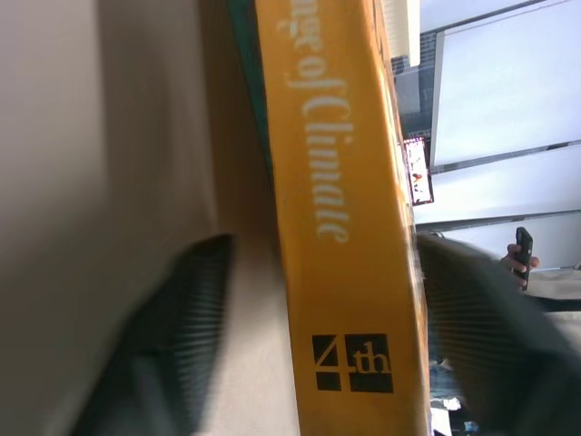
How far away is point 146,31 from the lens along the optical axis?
0.346 feet

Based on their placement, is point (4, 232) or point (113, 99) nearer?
point (4, 232)

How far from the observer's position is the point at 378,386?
7.5cm

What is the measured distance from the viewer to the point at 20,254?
64mm

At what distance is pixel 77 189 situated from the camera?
77 mm

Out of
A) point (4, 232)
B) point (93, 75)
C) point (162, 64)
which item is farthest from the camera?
point (162, 64)

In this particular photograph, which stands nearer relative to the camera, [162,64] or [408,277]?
[408,277]

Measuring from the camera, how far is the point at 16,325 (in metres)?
0.062

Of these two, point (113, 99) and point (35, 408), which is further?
point (113, 99)

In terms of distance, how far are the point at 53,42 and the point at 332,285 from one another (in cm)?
8.1

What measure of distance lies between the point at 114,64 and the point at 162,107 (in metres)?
0.017

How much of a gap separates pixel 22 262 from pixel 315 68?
69mm

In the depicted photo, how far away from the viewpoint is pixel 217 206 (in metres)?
0.125

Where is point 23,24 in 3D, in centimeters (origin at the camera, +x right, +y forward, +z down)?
(-5.4, 7.1, -4.0)

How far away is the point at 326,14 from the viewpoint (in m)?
0.076

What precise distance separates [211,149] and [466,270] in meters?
0.092

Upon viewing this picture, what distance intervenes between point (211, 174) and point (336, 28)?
0.067 m

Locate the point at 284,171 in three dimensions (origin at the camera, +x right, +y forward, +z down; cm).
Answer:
(-0.1, 7.8, -1.1)

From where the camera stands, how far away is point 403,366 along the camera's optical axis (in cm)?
7.5

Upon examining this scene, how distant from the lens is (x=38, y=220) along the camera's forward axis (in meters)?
0.068

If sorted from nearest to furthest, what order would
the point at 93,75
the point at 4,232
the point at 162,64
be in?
the point at 4,232 < the point at 93,75 < the point at 162,64

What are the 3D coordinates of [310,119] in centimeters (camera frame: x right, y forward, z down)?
(0.4, 7.6, -2.1)

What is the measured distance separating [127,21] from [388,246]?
94mm
